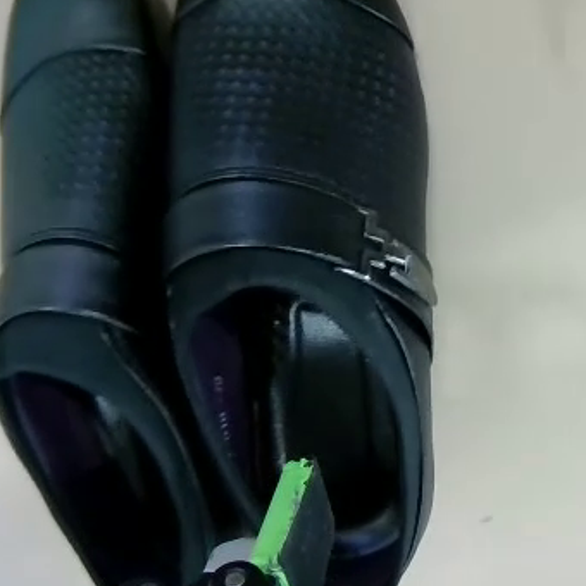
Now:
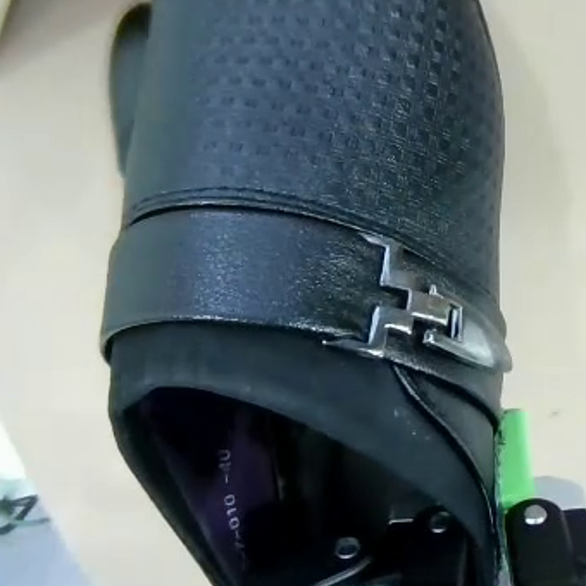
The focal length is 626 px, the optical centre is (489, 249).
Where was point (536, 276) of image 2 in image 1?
[499, 363]
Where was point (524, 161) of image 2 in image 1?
[512, 222]
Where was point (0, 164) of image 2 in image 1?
out of view
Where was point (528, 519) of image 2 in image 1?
on the gripper
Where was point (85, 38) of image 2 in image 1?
out of view
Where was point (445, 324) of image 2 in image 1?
on the gripper
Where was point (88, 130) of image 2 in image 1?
out of view
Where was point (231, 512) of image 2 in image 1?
on the gripper
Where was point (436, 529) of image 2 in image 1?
on the gripper
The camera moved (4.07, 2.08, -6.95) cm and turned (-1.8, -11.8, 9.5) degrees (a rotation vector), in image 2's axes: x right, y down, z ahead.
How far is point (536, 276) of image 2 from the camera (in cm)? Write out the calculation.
Same point in image 1: (499, 363)
Lens distortion: small
With the camera's turn undone = (499, 363) rotated by (1.8, 11.8, -9.5) degrees = (647, 332)
Shift in x = 647 - 536 = 111 px
Pixels from centre = 647 - 489 = 158 px
Depth = (focal length · move right - pixels from centre · move ahead) / shift = (626 · 4.07 - 158 · (-6.95)) / 111 = (2547.82 - (-1098.1)) / 111 = 3645.92 / 111 = 32.8 cm
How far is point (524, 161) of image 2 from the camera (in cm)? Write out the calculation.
Same point in image 1: (512, 222)
Lens distortion: small
With the camera's turn undone = (512, 222) rotated by (1.8, 11.8, -9.5) degrees = (637, 187)
Shift in x = 637 - 524 = 113 px
Pixels from centre = 637 - 489 = 148 px
Depth = (focal length · move right - pixels from centre · move ahead) / shift = (626 · 4.07 - 148 · (-6.95)) / 113 = (2547.82 - (-1028.6)) / 113 = 3576.42 / 113 = 31.6 cm
